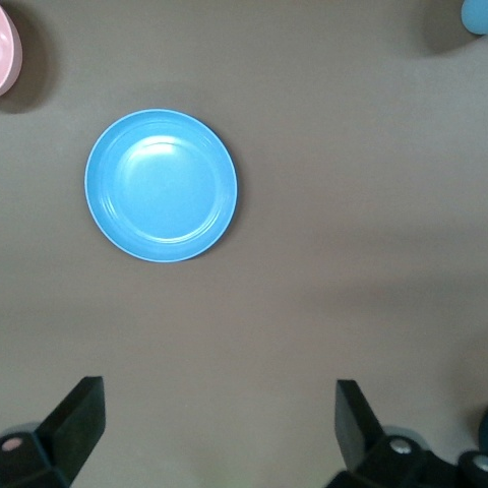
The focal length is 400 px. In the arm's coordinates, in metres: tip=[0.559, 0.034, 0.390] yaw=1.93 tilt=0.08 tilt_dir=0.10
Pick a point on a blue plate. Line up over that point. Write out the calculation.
Blue plate: at (160, 177)
Spot straight below the gripper: (244, 233)
Error right in the image ≈ -0.112 m
Error up in the image ≈ 0.080 m
Image right, in the arm's axes = (cos(yaw), sin(yaw)) = (cos(1.93), sin(1.93)) = (-0.352, 0.936)
Image up, in the arm's axes = (-sin(yaw), cos(yaw)) = (-0.936, -0.352)
Move = error right × image right + error up × image up = -0.112 × (-0.352, 0.936) + 0.080 × (-0.936, -0.352) = (-0.035, -0.133) m
Goal = tip + move = (0.559, 0.034) + (-0.035, -0.133) = (0.524, -0.099) m
Length of the move = √((-0.035)² + (-0.133)²) = 0.138 m
Lined up before moving (within 0.02 m)? 0.138 ≥ 0.02, so no
